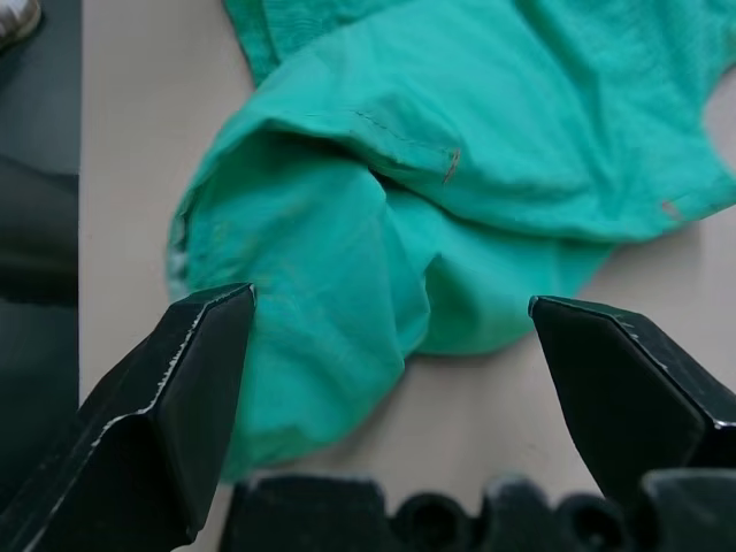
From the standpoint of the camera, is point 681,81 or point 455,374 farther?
point 681,81

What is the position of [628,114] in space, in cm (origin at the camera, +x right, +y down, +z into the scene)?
(11.2, -6.9, 19.2)

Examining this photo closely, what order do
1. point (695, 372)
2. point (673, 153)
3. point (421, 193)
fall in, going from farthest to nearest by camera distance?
point (673, 153) > point (421, 193) > point (695, 372)

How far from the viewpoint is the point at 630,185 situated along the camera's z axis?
6.93 inches

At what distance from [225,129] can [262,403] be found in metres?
0.064

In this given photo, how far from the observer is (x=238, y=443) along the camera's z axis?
0.100 metres

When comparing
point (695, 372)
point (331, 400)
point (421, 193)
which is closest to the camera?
point (695, 372)

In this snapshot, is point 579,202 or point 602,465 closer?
point 602,465

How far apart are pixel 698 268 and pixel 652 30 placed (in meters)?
0.111

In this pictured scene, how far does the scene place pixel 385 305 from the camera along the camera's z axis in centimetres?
10.4

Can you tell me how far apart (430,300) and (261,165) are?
58mm

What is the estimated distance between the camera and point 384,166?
123 mm

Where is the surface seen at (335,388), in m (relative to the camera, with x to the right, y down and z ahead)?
(-0.007, 0.026, 0.104)

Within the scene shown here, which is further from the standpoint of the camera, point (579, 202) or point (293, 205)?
point (579, 202)

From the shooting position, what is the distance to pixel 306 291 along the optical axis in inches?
4.13

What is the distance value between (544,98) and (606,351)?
0.440ft

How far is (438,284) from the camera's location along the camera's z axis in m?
0.126

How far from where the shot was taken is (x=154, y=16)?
0.651 ft

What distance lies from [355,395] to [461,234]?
0.062 metres

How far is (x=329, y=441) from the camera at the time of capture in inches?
4.28

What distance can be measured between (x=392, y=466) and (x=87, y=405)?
4.05 inches

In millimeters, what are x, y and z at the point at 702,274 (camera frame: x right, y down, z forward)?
(144, -1, 193)

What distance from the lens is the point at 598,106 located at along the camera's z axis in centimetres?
18.6
